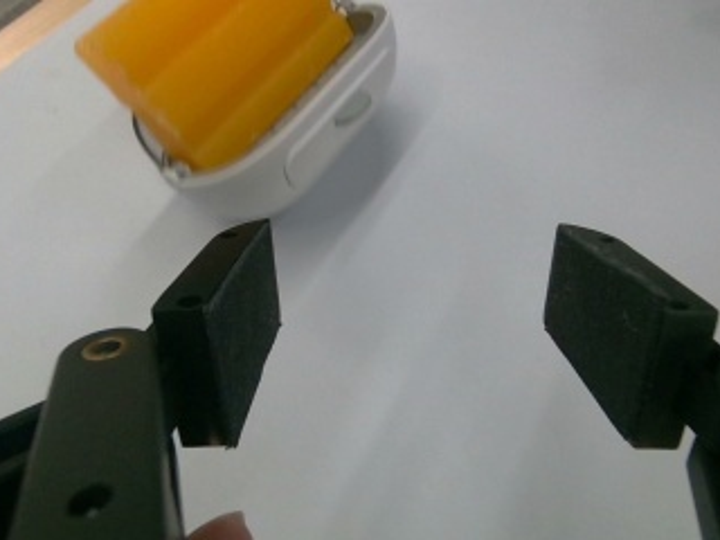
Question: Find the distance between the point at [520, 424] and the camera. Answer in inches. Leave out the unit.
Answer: 7.7

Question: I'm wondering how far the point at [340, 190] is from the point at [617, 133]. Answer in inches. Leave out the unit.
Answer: 6.0

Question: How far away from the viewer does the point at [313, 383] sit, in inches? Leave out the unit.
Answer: 8.2

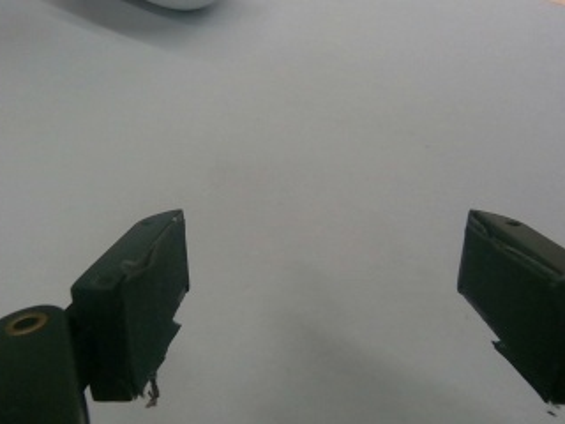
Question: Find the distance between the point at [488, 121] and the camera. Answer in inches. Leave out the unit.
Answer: 8.7

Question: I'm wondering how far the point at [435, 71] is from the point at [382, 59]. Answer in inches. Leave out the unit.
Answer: 1.4

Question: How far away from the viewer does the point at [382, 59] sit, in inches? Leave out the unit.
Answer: 9.8

